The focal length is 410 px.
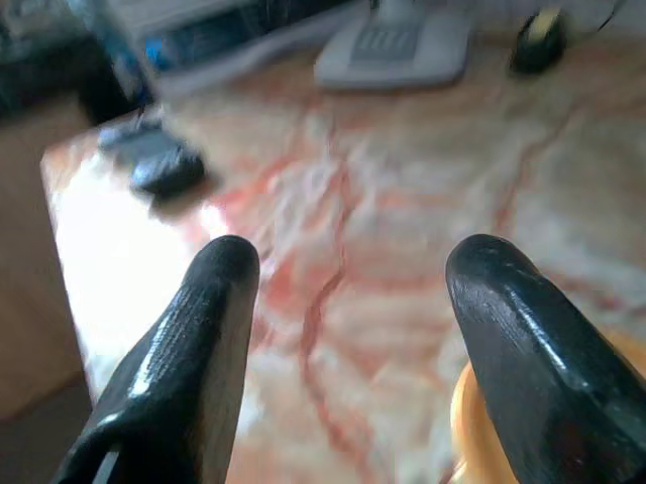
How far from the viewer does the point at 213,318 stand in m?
0.069

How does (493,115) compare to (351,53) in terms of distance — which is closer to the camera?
(493,115)

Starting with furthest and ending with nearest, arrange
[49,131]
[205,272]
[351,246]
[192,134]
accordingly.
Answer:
[49,131]
[192,134]
[351,246]
[205,272]

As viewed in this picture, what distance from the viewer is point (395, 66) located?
0.604 metres

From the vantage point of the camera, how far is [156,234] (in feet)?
1.501

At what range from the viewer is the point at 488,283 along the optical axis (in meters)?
0.083

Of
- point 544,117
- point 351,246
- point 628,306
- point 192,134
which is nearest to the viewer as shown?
point 628,306

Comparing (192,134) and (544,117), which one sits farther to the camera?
(192,134)

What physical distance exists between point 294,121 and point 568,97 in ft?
1.209

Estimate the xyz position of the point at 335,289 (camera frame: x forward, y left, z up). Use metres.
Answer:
(0.358, -0.007, -0.043)

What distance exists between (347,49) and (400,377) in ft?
1.763

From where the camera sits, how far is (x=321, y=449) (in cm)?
26.2

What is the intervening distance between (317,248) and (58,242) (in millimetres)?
313

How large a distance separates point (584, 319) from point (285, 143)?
20.43 inches

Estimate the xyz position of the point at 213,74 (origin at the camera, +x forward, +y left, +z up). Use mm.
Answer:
(869, 242, 352)

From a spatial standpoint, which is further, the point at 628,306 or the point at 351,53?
the point at 351,53

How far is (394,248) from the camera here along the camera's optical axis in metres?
0.383

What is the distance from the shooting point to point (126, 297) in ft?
1.289

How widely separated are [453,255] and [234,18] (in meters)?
0.915

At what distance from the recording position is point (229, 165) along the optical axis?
0.537 meters

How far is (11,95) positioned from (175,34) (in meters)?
0.345

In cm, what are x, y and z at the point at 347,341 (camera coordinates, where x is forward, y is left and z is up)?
(31.8, -1.5, -7.8)

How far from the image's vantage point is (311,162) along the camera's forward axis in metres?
0.511
